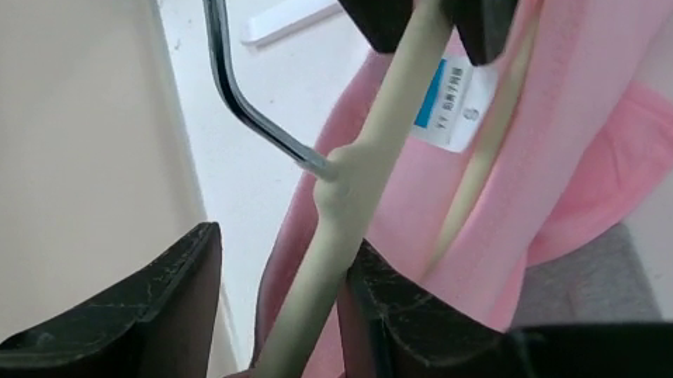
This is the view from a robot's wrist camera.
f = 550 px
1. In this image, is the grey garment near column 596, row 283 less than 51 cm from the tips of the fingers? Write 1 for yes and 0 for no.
1
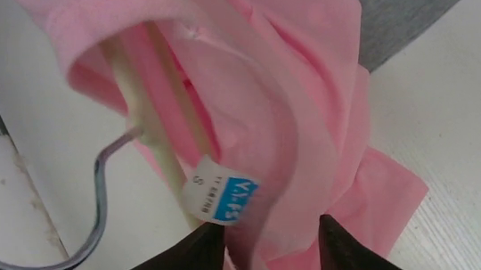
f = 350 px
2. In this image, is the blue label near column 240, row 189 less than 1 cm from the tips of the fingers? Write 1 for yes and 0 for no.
0
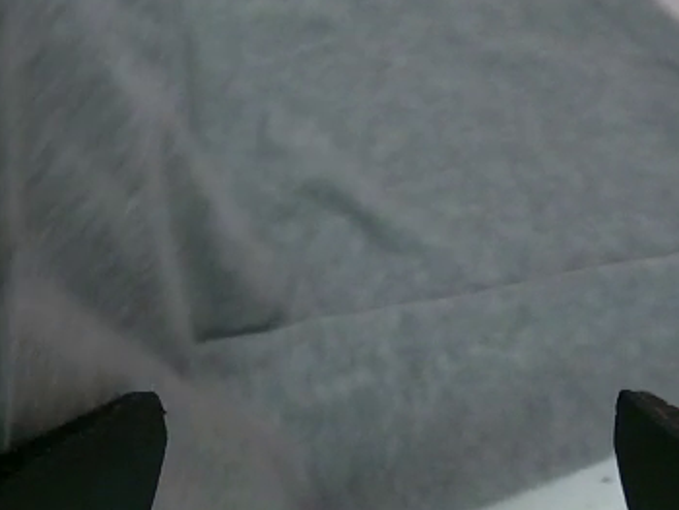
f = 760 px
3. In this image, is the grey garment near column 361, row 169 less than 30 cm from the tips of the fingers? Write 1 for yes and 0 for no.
1
